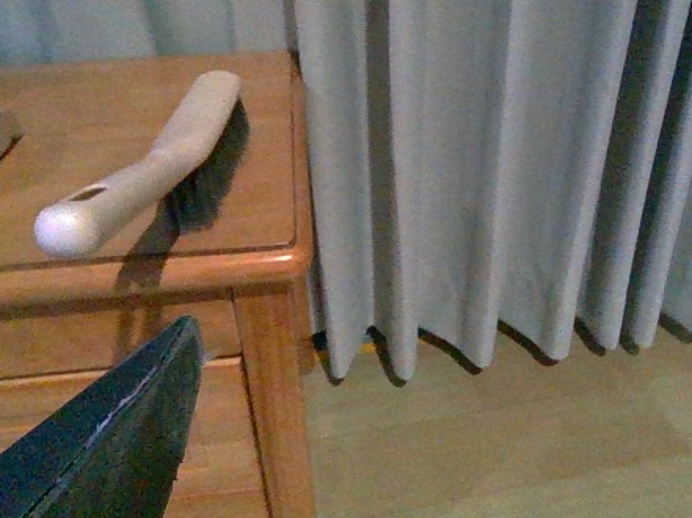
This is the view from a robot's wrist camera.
Could you work out how far sideways the hand needs to shift to line up with the brush seen at (132, 170) in cm? A rough figure will do. Answer: 14 cm to the left
